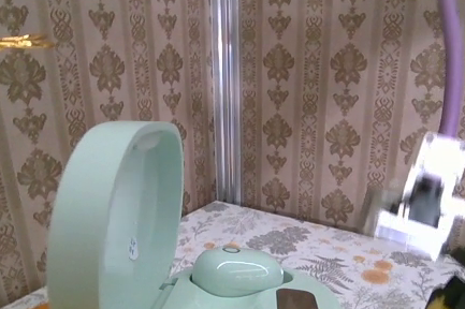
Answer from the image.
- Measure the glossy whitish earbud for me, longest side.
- Approx. 0.019 meters.
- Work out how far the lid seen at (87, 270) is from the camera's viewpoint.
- Approx. 0.056 meters.
